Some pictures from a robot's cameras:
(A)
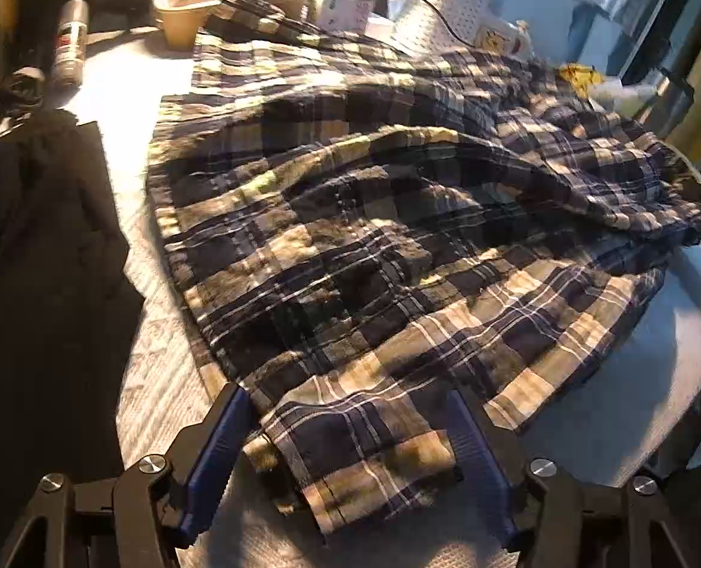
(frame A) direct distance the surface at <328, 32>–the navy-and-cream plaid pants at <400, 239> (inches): 13
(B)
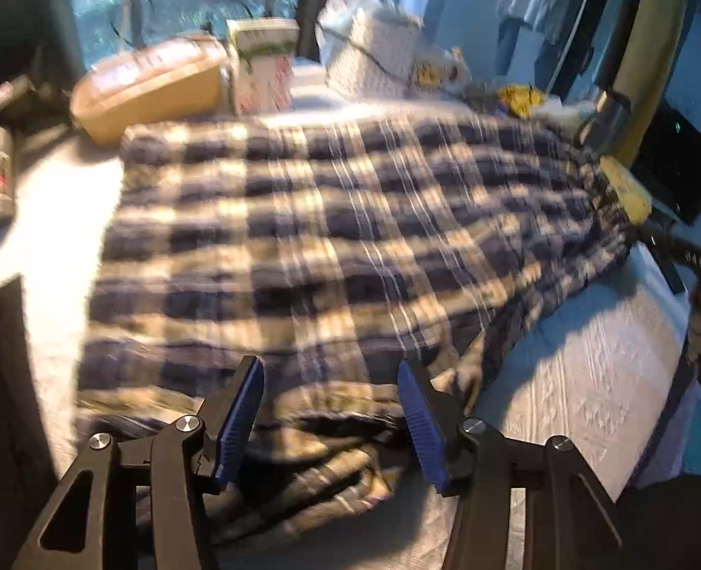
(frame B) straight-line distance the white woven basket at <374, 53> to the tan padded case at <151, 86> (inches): 10
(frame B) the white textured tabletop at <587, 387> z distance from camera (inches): 7
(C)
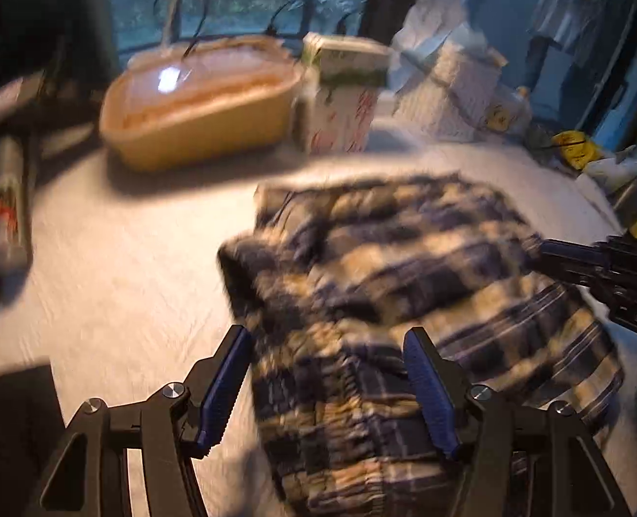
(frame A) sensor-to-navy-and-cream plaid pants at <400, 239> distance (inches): 6
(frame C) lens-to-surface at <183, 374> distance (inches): 5
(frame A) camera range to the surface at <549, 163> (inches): 10
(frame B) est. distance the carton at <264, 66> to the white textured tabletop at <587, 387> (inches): 16
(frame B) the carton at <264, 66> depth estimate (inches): 10
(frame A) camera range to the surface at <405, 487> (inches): 4
